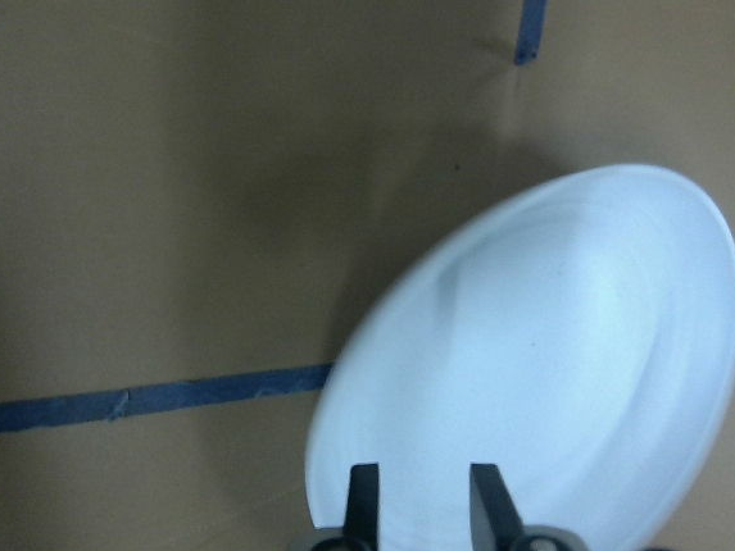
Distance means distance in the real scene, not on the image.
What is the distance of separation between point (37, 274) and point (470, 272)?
0.475 feet

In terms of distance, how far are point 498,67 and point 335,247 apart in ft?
0.284

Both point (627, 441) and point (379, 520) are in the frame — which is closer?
point (379, 520)

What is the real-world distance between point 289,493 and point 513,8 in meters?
0.204

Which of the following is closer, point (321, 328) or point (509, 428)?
point (321, 328)

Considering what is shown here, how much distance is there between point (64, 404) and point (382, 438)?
0.380ft

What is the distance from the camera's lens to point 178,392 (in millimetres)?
211

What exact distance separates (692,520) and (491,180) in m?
0.308

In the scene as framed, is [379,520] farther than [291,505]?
No

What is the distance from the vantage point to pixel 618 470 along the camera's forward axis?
0.291 meters

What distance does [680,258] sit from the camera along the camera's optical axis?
0.849ft

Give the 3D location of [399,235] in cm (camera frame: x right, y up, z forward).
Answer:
(1.2, 1.5, 22.2)

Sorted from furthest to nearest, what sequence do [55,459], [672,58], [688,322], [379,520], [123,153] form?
1. [688,322]
2. [672,58]
3. [55,459]
4. [123,153]
5. [379,520]

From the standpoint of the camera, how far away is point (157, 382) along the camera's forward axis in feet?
0.679

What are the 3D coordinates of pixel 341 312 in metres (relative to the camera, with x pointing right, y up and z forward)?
(-0.010, -0.014, 0.224)

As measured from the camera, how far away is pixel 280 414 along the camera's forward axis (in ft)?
0.756

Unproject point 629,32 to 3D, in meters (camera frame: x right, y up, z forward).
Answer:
(0.101, 0.094, 0.230)

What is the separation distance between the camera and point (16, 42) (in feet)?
0.516

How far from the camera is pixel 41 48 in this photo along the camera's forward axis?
0.525 feet

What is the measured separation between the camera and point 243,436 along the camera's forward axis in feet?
0.747

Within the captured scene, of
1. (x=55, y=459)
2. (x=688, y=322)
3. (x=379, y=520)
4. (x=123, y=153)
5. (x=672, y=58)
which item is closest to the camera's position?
(x=379, y=520)

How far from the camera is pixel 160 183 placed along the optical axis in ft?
0.604

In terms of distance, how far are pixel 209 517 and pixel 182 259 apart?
0.108 metres
